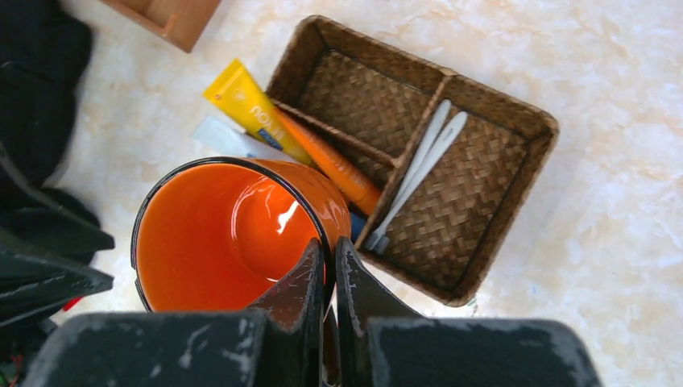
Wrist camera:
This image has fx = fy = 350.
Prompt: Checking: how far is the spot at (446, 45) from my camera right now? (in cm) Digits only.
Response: 39.5

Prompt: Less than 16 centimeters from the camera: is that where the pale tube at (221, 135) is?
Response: no

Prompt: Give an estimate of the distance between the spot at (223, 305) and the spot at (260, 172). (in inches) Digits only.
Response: 3.1

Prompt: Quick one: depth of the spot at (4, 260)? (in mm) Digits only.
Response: 232

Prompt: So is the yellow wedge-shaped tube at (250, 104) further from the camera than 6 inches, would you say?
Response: yes

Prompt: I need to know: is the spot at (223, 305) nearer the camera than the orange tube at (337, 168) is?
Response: yes

